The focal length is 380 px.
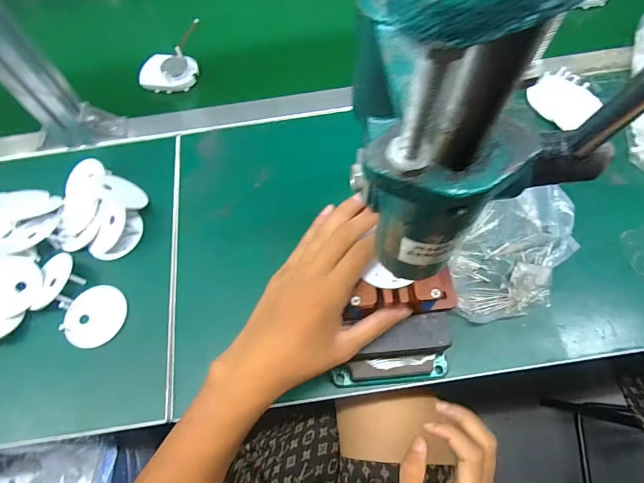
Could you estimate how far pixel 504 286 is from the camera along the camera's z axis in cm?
38.7

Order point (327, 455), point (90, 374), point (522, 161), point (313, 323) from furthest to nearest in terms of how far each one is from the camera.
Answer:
point (327, 455)
point (90, 374)
point (313, 323)
point (522, 161)

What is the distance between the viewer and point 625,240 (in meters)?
0.409

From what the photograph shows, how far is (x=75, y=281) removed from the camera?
40.7 cm

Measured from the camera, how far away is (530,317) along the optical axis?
386 millimetres

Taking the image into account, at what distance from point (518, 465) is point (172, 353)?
95.0cm

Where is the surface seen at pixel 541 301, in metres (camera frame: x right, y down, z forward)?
(0.216, 0.059, 0.377)

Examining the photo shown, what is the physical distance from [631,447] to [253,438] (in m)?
0.910

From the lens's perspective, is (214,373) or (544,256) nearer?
(214,373)

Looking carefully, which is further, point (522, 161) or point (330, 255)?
point (330, 255)

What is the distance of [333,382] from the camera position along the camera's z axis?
1.179 feet

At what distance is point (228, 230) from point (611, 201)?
437 mm

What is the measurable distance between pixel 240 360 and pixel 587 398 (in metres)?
0.983

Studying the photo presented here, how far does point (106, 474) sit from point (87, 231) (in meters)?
0.312

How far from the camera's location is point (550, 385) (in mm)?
951

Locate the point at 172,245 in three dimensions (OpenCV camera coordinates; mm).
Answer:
(-171, 5, 437)

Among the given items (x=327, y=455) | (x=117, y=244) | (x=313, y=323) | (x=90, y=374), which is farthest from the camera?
(x=327, y=455)

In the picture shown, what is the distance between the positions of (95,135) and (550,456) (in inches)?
45.44

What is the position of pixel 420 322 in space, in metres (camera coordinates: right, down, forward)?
(0.084, 0.069, 0.325)

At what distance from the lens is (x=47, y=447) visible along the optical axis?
0.534 metres

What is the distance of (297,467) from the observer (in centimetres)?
46.5

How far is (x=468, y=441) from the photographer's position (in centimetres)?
31.6

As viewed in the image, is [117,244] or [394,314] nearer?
[394,314]
